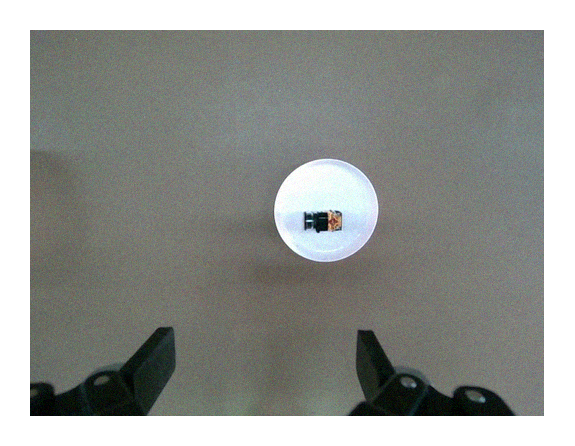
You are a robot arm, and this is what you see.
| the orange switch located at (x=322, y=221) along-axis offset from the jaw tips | 390 mm. |
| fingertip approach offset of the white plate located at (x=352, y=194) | 413 mm. |
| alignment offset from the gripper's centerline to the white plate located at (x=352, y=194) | Right by 130 mm and up by 67 mm. |
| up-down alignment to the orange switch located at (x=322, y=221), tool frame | Up by 19 mm. |
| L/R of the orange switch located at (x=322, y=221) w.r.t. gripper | Right. |
